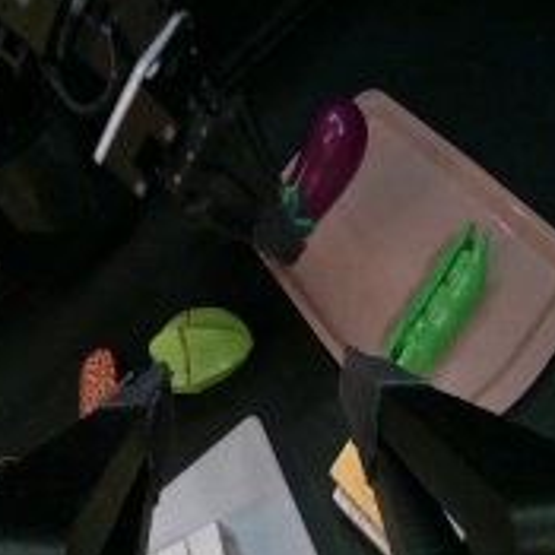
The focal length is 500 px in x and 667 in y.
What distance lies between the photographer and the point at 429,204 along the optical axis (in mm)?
384

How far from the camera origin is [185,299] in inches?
16.57

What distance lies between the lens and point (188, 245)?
0.445 m

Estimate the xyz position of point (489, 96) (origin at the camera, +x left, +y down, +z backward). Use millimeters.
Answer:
(-166, -106, -411)

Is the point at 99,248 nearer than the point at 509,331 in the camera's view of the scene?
No

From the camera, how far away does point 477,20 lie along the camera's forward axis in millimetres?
451

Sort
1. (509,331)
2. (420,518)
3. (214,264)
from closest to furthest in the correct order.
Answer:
(420,518) < (509,331) < (214,264)

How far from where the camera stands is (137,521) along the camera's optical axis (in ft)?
0.364

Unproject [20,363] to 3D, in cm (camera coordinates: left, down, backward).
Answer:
(24.4, 6.1, -45.0)

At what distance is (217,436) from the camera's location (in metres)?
0.358

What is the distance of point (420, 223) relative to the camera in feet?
1.246

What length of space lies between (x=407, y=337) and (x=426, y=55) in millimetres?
216

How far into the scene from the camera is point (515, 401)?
1.004 feet

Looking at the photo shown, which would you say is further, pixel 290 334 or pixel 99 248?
pixel 99 248

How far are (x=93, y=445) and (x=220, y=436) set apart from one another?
27.2 centimetres

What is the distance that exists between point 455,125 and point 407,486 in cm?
33.5

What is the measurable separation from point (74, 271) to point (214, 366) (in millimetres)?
206

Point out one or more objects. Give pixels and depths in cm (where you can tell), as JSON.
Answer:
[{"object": "plate", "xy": [540, 271], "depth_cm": 33.7}, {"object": "green vegetable", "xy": [439, 296], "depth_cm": 33.0}, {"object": "eggplant", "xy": [325, 153]}]
